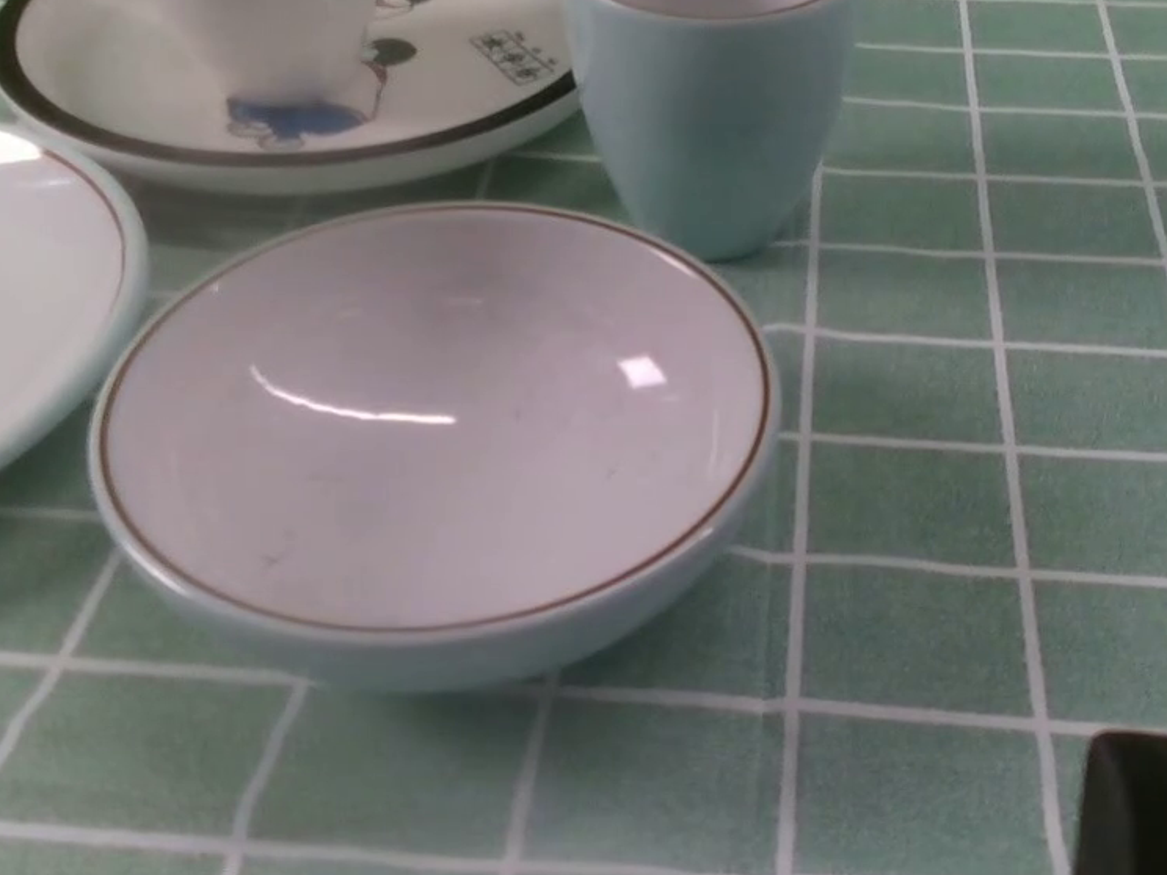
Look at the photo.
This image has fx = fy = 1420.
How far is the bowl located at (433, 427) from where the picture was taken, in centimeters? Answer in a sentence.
That's 32.9 centimeters.

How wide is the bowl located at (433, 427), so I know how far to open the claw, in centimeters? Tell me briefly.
About 12.6 centimeters.

